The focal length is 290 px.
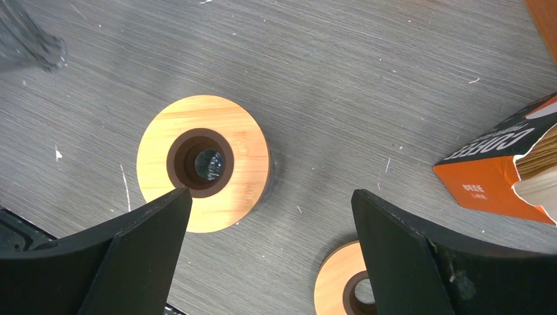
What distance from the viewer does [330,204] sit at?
0.332 meters

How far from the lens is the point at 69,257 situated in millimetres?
64

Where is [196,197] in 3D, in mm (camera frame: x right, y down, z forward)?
(-67, 31, 243)

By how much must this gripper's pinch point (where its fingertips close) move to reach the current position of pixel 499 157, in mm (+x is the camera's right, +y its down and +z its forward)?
(166, -21, 55)

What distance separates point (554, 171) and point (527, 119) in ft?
0.180

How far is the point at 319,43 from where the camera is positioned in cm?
34.9

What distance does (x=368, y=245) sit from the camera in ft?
0.414

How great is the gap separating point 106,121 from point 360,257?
0.363 meters

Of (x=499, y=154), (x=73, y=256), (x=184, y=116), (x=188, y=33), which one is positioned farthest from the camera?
(x=188, y=33)

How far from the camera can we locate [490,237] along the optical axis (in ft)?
1.001

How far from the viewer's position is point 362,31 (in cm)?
34.3

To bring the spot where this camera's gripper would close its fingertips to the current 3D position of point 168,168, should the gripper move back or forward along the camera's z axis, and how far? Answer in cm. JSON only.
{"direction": "forward", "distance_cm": 10.0}

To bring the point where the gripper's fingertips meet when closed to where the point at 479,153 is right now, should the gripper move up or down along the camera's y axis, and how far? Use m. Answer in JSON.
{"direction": "up", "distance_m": 0.024}

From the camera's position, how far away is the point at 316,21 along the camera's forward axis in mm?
352

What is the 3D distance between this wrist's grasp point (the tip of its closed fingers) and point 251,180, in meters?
0.090

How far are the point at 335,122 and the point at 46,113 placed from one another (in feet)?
1.306

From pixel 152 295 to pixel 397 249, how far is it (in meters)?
0.091

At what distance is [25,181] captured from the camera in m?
0.391

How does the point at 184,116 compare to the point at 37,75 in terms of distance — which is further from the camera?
the point at 37,75

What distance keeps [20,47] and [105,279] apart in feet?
1.655

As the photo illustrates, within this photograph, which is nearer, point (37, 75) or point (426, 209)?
point (426, 209)

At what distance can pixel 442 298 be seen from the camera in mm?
71

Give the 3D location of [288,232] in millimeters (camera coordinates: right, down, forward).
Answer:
(15, 84, 336)

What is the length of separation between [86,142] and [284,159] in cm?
27.2

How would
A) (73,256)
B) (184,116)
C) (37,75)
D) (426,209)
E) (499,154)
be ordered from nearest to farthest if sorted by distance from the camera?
(73,256), (499,154), (184,116), (426,209), (37,75)

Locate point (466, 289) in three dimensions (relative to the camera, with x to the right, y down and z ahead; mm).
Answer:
(42, 29, 62)

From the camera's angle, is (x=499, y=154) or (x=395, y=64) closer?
(x=499, y=154)
